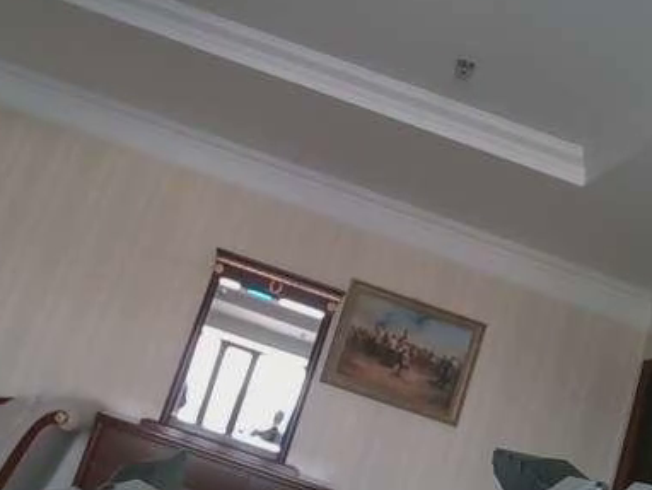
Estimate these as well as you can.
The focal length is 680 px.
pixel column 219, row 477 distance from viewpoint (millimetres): 3015
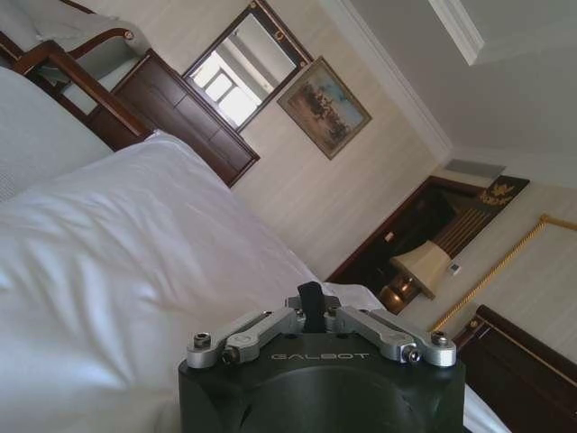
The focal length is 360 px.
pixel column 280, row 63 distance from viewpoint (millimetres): 3257
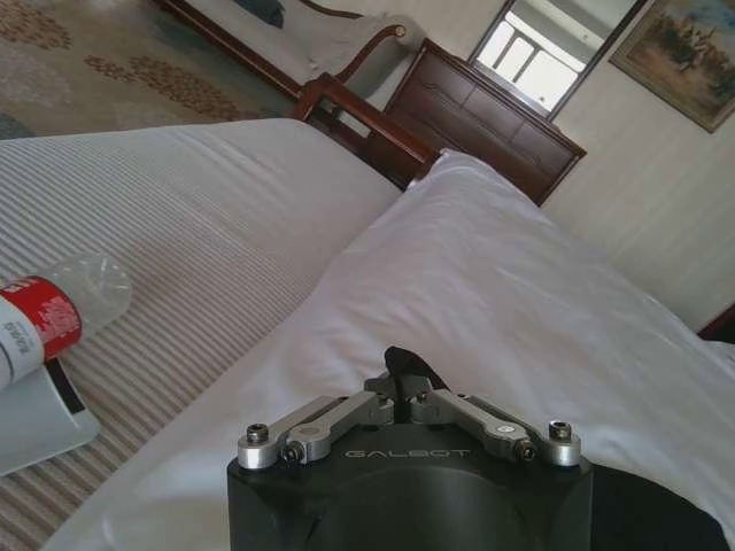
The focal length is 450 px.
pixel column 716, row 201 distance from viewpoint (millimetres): 2956
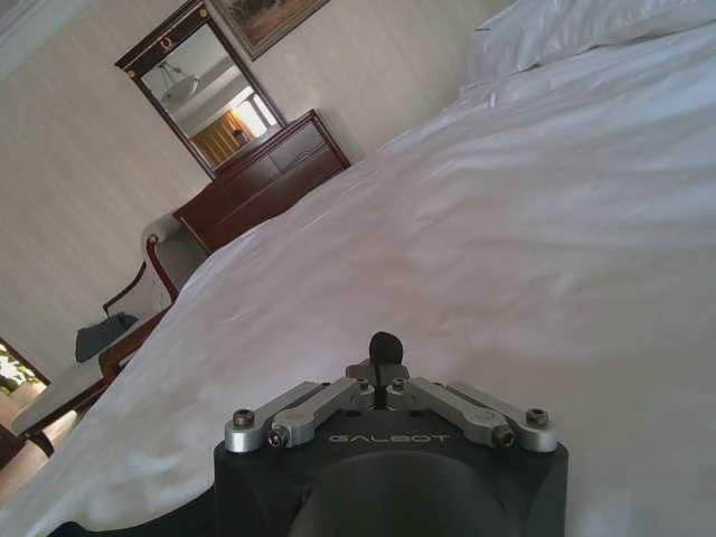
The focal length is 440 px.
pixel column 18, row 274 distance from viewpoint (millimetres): 3480
